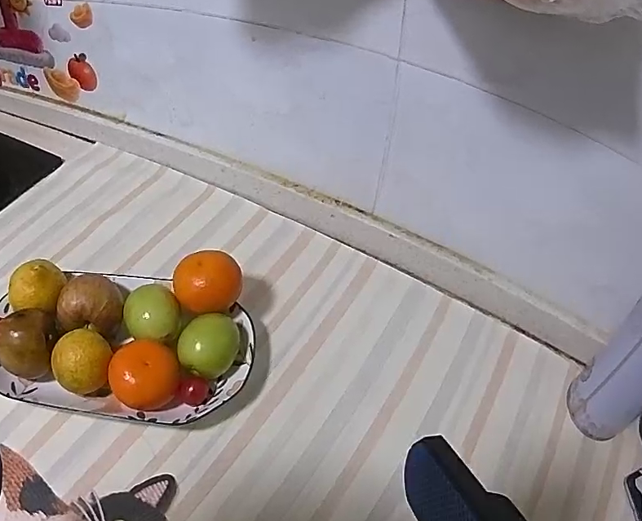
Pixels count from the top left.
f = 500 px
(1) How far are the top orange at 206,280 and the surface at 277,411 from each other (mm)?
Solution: Estimated: 134 millimetres.
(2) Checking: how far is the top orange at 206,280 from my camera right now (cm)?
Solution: Somewhere near 44.0 centimetres.
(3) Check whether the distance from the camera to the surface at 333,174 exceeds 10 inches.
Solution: yep
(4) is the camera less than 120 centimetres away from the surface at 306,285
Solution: yep
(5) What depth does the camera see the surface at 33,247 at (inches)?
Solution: About 21.4 inches.
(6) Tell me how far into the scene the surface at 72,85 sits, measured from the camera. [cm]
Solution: The camera is 66.0 centimetres from the surface at 72,85.
